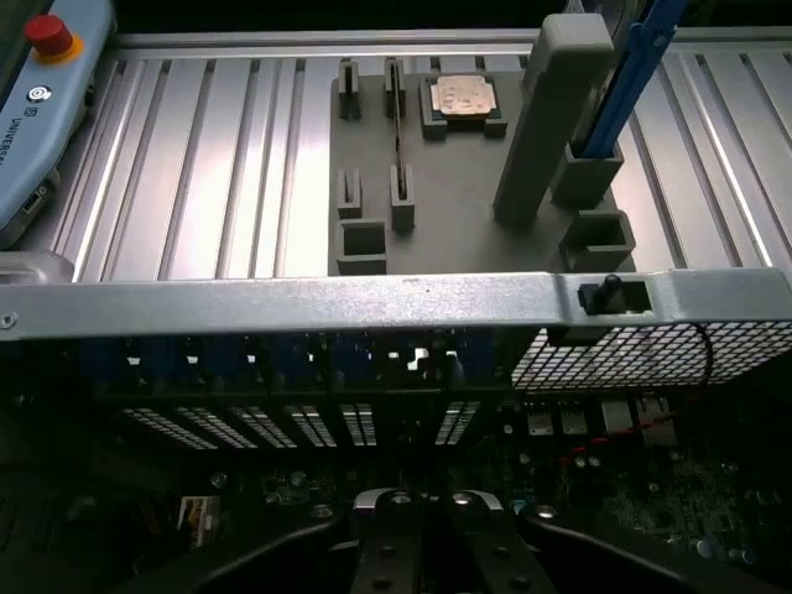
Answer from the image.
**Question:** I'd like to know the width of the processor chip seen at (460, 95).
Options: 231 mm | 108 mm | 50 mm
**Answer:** 50 mm

